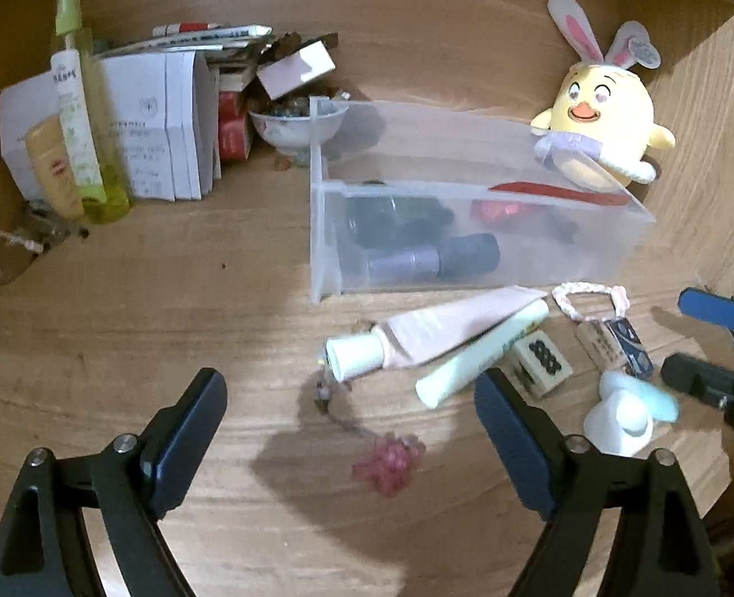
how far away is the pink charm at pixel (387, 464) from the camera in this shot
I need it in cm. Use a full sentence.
From where the picture was taken, the pink charm at pixel (387, 464) is about 14.1 cm away.

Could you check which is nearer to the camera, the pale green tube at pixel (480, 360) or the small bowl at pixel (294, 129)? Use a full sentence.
Weighing the pale green tube at pixel (480, 360) against the small bowl at pixel (294, 129) for camera distance, the nearer is the pale green tube.

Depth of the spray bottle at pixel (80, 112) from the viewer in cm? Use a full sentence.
Relative to the camera, the spray bottle at pixel (80, 112) sits at a depth of 16.5 cm.

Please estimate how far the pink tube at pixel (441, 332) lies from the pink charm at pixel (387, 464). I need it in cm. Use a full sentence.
The estimated distance from the pink charm at pixel (387, 464) to the pink tube at pixel (441, 332) is 7.6 cm.

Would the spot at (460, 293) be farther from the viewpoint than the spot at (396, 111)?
no

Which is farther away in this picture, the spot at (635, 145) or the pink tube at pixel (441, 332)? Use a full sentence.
Between the spot at (635, 145) and the pink tube at pixel (441, 332), the object deeper in the scene is the spot at (635, 145).

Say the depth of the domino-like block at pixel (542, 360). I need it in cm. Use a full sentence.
The camera is separated from the domino-like block at pixel (542, 360) by 17.0 cm.

